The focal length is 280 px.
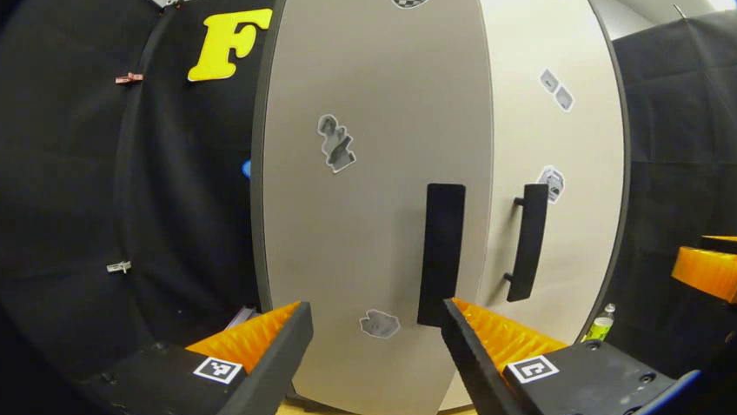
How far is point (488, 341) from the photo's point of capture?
9.4cm

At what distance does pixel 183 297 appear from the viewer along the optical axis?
82.3 cm

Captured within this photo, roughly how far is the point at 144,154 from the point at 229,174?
13.29 inches

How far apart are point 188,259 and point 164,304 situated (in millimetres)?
266

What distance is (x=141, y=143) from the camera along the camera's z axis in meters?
0.679

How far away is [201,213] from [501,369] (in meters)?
0.937

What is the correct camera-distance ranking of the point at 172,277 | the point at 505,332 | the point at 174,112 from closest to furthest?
the point at 505,332
the point at 174,112
the point at 172,277

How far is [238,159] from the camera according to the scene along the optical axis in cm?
79.2

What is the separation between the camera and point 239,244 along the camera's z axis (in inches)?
33.40

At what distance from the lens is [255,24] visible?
706 millimetres

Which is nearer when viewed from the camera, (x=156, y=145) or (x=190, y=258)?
(x=156, y=145)

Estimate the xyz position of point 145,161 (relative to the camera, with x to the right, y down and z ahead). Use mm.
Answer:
(-755, -142, 702)

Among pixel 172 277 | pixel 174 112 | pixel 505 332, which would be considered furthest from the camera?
pixel 172 277

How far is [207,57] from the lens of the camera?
0.690 m

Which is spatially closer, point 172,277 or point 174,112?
point 174,112

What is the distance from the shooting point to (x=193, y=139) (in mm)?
744

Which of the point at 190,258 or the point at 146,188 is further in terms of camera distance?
the point at 190,258

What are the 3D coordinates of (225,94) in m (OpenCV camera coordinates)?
(-0.466, -0.393, 0.736)

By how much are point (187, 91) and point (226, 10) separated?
389mm

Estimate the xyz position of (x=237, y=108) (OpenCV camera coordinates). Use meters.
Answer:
(-0.419, -0.341, 0.755)

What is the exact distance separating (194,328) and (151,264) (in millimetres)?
332

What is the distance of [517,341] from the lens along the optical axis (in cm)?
8.9

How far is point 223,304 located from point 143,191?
0.529 metres
